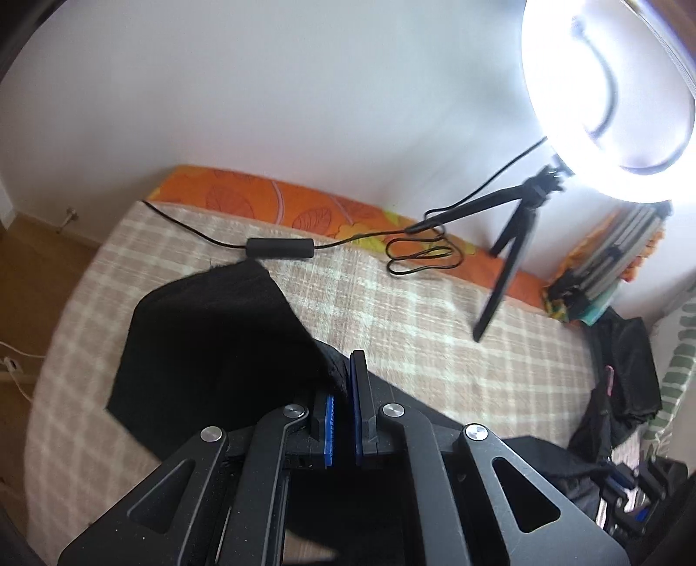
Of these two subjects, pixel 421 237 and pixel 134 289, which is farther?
pixel 421 237

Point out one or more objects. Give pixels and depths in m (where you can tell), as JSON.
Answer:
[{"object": "tripod", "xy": [517, 244], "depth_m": 0.233}, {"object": "cable", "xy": [279, 250]}, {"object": "bed", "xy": [435, 330], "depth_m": 0.275}, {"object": "pants", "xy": [209, 348]}]

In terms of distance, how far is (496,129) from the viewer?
0.24 metres

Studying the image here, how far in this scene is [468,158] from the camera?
0.28m

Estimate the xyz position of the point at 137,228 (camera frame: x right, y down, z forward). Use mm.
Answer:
(-246, -72, 247)

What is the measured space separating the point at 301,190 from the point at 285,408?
0.32 m

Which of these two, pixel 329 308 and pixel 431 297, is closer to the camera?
pixel 329 308

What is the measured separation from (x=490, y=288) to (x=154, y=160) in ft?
1.82

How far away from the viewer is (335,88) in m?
0.24

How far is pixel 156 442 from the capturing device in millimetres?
148

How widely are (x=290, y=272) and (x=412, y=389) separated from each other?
0.532 feet

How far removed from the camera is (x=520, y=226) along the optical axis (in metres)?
0.23

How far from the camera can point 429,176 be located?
31.5 centimetres

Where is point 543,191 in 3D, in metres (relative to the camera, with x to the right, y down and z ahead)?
(0.202, -0.099, 0.206)

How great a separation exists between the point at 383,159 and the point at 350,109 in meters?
0.08

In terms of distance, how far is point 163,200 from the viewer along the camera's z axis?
11.07 inches

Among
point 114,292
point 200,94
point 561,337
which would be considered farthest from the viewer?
point 561,337

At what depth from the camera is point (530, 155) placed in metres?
0.25
